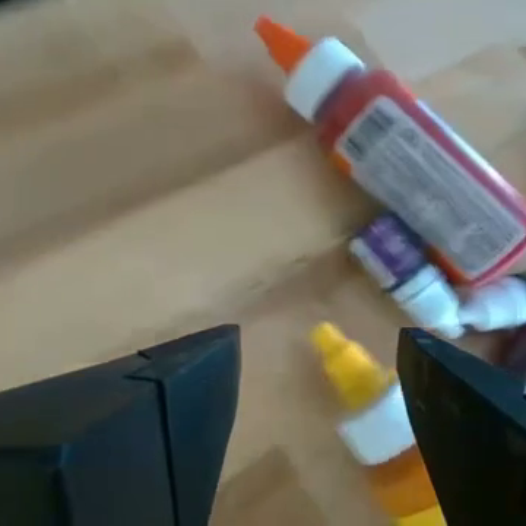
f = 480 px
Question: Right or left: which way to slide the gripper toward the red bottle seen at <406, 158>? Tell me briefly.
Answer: Right.

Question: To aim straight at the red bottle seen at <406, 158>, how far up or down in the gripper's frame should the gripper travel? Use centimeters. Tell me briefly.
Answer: 3.3 cm up relative to the gripper axis.

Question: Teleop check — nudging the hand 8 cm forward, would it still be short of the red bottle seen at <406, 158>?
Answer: no

